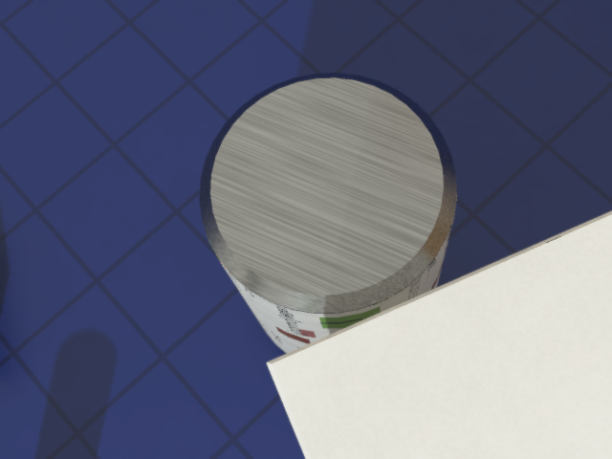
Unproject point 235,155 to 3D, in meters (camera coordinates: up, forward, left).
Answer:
(0.021, 0.238, 0.020)

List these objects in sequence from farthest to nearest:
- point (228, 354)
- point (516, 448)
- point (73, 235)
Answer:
point (73, 235)
point (228, 354)
point (516, 448)

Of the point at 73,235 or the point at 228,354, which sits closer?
the point at 228,354

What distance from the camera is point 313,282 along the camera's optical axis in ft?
0.73

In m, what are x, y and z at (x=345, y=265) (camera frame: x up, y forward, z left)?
(-0.010, 0.225, -0.011)

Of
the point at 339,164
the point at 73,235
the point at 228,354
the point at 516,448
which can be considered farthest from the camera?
the point at 73,235

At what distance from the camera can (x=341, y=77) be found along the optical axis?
0.24 metres

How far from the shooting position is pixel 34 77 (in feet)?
1.25

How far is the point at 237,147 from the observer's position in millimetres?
239

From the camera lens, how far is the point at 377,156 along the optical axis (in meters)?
0.23

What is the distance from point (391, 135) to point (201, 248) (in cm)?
13.5

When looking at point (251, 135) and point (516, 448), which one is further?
point (251, 135)

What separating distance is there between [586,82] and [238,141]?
0.19 meters

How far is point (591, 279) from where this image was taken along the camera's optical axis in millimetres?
150

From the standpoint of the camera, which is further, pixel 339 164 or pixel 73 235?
pixel 73 235

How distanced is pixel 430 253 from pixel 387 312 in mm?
78

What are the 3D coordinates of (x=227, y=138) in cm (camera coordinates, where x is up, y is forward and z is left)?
(2.7, 24.0, 2.3)

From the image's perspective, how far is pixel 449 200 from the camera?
23.1 cm

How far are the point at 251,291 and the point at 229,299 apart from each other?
0.367 ft

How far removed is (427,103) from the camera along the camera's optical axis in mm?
360

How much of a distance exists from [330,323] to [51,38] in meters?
0.23

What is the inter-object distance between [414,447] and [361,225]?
9.3cm

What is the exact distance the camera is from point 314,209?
0.23 metres
